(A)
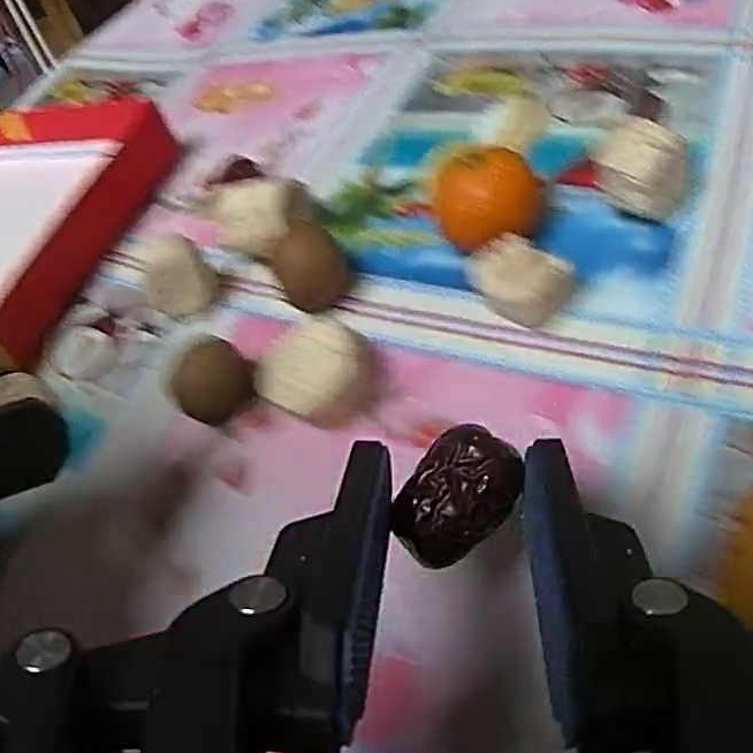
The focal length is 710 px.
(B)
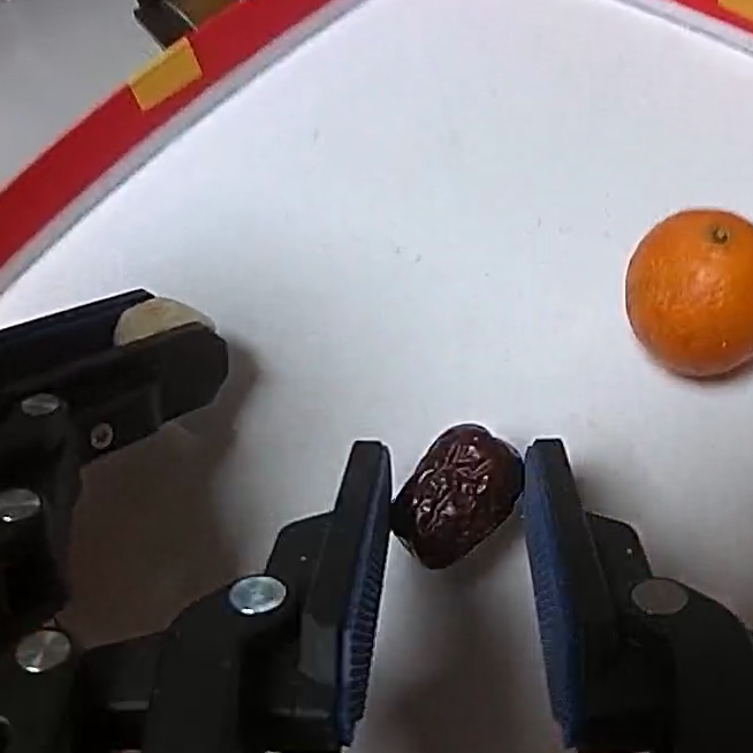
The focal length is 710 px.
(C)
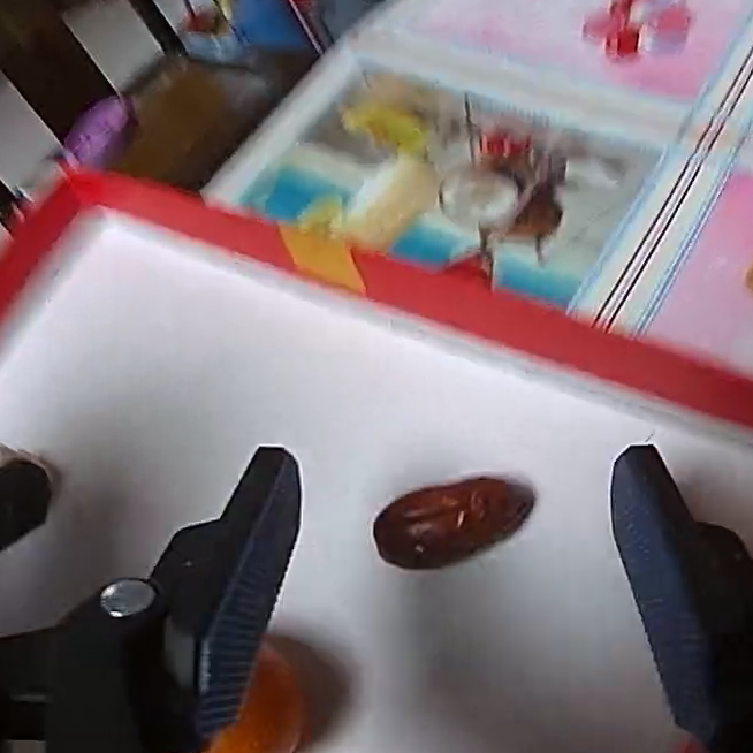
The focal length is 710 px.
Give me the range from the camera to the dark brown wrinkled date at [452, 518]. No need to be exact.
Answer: Approx. 14 cm
